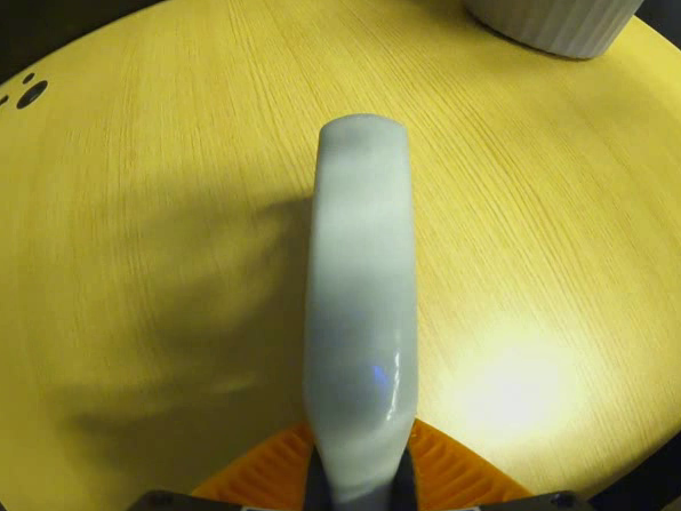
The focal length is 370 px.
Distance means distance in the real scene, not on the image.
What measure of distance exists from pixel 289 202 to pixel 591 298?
206 mm

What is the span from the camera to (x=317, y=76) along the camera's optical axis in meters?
0.26

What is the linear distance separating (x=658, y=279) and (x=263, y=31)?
0.42 metres

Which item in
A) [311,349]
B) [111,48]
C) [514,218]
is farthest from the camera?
[111,48]

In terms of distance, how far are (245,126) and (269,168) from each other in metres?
0.05

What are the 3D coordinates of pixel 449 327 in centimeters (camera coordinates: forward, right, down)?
(19.4, 6.1, 4.6)

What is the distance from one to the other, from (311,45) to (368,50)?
0.05m

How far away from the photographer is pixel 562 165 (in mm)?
228

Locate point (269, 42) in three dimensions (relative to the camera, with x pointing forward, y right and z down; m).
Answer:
(0.283, -0.069, -0.224)

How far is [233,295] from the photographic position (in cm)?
20.4

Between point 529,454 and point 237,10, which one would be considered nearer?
point 529,454

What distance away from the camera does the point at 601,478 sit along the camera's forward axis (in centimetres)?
15.0

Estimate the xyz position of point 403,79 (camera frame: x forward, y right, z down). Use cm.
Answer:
(25.9, 4.9, -16.0)

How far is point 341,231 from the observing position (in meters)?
0.11

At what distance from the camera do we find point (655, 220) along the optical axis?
8.25 inches

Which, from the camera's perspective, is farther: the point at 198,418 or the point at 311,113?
the point at 311,113

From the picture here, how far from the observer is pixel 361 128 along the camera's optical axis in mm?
127

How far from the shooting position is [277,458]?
0.335ft

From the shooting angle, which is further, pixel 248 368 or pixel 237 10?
pixel 237 10

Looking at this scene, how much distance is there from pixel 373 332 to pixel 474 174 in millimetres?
174

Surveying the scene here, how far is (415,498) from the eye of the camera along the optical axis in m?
0.08

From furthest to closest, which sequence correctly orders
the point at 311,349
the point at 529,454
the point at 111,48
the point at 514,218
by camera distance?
1. the point at 111,48
2. the point at 514,218
3. the point at 529,454
4. the point at 311,349

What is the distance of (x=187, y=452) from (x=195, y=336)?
8.1 centimetres
